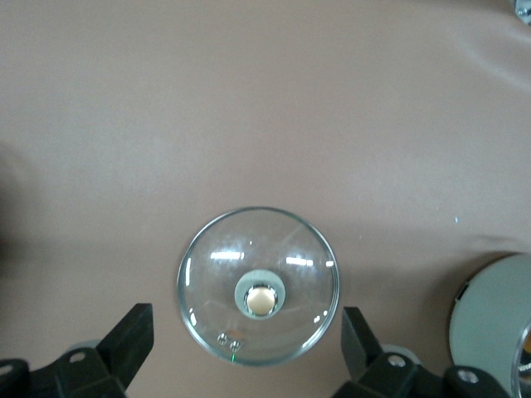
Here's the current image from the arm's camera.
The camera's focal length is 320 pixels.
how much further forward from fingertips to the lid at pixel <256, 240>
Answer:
12.4 inches
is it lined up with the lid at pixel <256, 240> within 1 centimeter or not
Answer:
no
